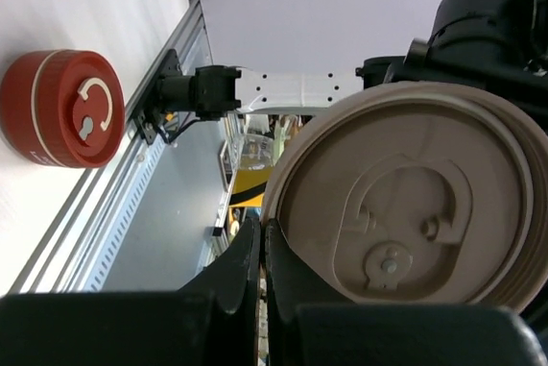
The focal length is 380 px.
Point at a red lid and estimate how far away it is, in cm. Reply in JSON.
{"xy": [62, 110], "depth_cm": 33.3}
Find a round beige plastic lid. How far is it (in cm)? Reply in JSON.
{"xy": [416, 193], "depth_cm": 15.0}
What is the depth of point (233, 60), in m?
0.96
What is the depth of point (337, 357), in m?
0.03
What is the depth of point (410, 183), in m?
0.15
